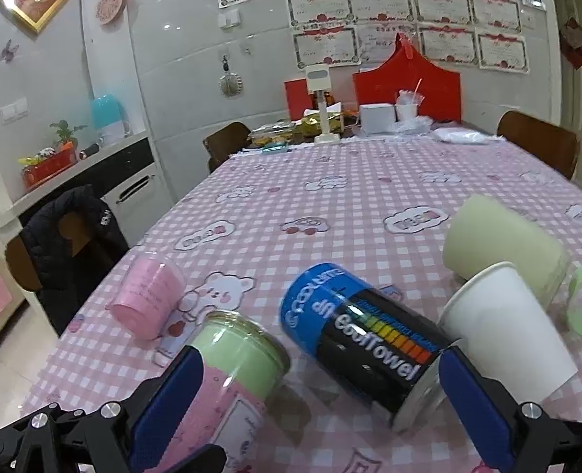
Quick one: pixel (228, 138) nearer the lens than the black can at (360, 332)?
nope

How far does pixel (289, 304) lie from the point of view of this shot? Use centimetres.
That's 18.9 centimetres.

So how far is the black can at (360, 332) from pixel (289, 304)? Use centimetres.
About 5.7 centimetres, straight-line.

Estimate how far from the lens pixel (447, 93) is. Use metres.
Its depth is about 0.912 metres.

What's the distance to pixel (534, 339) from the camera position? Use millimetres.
114 millimetres, roughly.

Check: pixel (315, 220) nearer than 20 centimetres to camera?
nope

